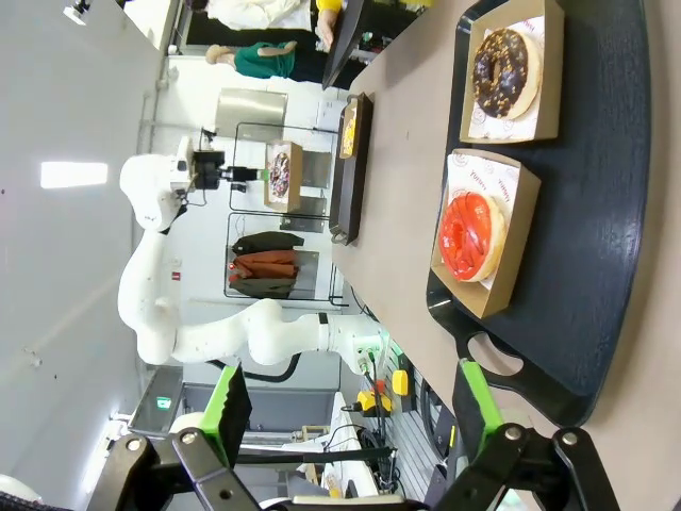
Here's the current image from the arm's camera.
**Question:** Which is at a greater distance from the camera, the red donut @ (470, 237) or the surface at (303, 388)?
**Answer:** surface at (303, 388)

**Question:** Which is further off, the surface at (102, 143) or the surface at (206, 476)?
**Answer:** surface at (102, 143)

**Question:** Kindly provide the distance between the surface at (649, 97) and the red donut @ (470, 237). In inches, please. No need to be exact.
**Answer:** 8

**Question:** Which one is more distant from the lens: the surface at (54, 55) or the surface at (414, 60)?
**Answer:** surface at (54, 55)

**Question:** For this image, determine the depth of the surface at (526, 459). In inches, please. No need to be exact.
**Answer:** 3

